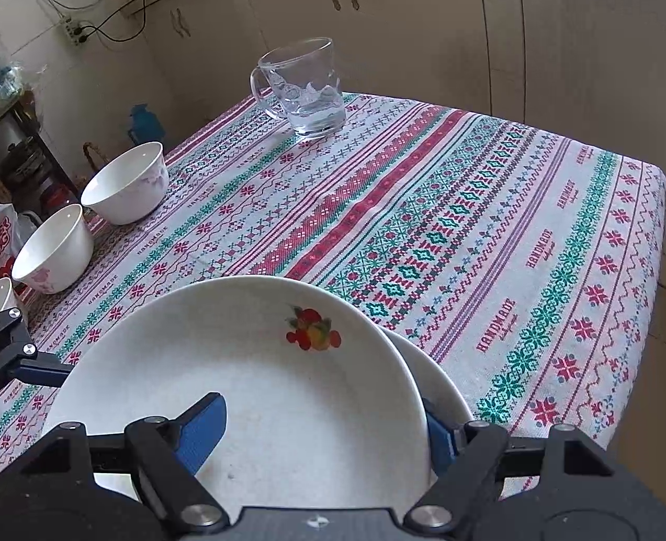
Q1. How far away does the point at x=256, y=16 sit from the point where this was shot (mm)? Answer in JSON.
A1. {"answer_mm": 1058}

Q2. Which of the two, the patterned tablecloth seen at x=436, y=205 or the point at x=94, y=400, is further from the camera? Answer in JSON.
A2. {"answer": "patterned tablecloth seen at x=436, y=205"}

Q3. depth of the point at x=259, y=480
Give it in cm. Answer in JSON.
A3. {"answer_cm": 13.5}

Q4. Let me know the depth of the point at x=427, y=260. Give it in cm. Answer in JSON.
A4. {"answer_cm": 25.7}

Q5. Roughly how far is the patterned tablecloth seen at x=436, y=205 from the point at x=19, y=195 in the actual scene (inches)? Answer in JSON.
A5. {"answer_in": 65.3}

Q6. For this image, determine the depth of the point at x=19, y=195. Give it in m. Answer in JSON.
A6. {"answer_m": 1.201}

